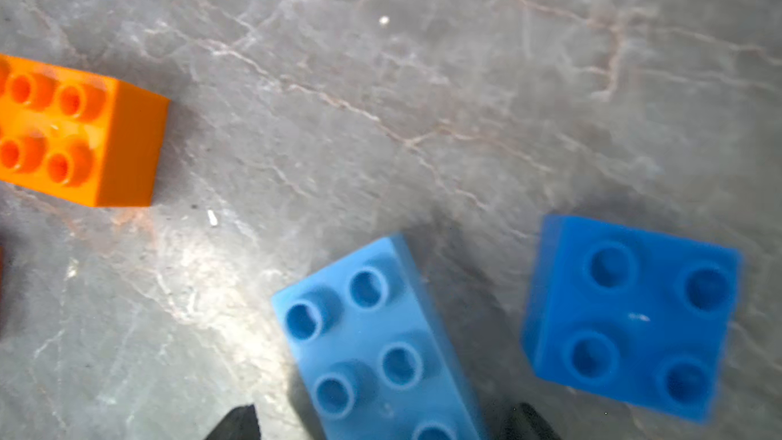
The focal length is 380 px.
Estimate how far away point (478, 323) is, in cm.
9.9
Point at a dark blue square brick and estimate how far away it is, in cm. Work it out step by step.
Position in the image: (632, 303)
Edge pixels: (611, 397), (645, 231)
Span in pixels = √((645 - 611)² + (397 - 231)²) = 169 px
True span ≈ 3.1 cm
Distance from the camera = focal length · true span / span in pixels = 380 · 3.1 / 169 = 7.0 cm
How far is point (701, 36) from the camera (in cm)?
8.9
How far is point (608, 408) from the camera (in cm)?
9.3
